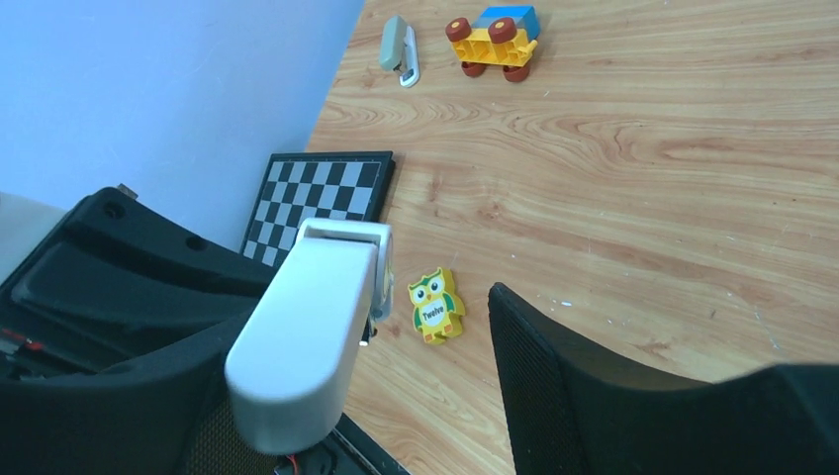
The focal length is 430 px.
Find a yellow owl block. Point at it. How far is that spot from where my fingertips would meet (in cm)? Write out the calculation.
Where the fingertips would meet: pixel (398, 291), depth ≈ 14.9 cm
Yellow owl block: pixel (438, 306), depth ≈ 43.0 cm
Ahead = object depth - fingertip depth = 43.0 - 14.9 = 28.1 cm
Right of the fingertips ≈ 2.9 cm
Down from the fingertips ≈ 5.2 cm
Total distance = √(ahead² + right² + down²) = √(28.1² + 2.9² + 5.2²) = 28.7 cm
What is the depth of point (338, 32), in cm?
78.6
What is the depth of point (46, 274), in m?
0.144
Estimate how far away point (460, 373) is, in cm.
41.3
